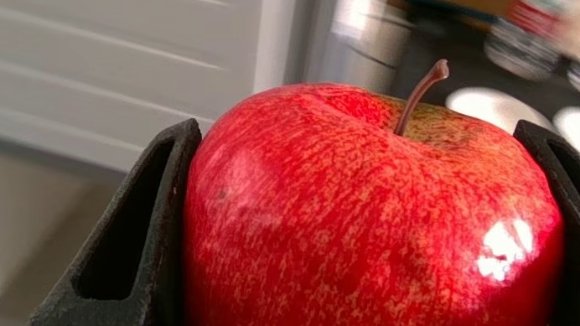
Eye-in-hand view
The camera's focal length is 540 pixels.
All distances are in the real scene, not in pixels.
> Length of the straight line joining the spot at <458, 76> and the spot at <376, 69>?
105 mm
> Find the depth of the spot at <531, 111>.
638 mm
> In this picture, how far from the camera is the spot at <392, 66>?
686 mm
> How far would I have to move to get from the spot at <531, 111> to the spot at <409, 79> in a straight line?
152 mm
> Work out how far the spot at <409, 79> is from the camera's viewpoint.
667 mm
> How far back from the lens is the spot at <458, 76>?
679 mm
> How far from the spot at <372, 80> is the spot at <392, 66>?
40 mm
